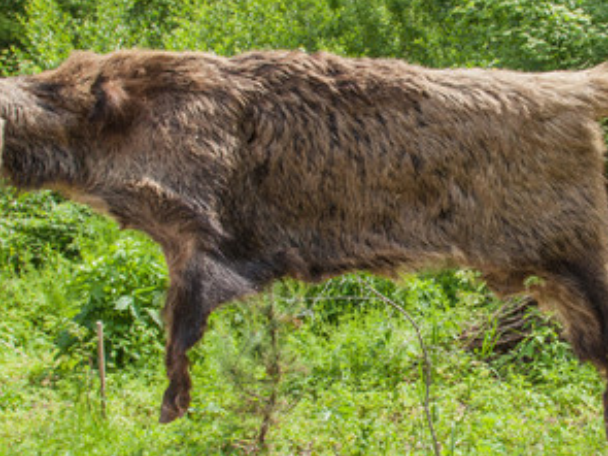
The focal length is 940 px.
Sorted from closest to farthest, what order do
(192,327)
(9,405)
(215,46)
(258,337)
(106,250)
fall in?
(192,327) → (258,337) → (9,405) → (106,250) → (215,46)

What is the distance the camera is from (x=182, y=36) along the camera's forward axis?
8964 mm

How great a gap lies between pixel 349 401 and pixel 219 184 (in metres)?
3.41

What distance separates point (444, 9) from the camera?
839 centimetres

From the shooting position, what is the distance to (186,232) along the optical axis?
2.18 meters

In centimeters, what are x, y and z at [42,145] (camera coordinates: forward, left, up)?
(222, 59, 19)

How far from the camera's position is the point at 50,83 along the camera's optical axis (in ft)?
7.48

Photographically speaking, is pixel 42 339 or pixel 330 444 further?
pixel 42 339

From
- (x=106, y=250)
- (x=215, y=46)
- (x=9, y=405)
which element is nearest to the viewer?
(x=9, y=405)

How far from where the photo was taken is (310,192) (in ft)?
7.40

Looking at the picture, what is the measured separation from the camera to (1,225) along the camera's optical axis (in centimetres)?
758

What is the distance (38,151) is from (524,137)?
3.79 ft

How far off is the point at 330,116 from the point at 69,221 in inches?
249

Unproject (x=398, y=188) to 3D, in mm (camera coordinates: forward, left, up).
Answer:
(2264, -231, 95)

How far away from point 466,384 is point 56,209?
426cm

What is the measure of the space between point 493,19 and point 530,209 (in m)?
5.45

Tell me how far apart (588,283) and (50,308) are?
18.3 feet

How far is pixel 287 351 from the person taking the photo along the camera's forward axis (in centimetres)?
495

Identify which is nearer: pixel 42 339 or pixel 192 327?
pixel 192 327

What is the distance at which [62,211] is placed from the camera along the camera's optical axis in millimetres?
8268

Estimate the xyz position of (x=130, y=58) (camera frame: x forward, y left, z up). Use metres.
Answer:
(2.30, 0.41, 0.40)

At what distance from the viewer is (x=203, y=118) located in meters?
2.22

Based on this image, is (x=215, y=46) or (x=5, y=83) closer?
(x=5, y=83)
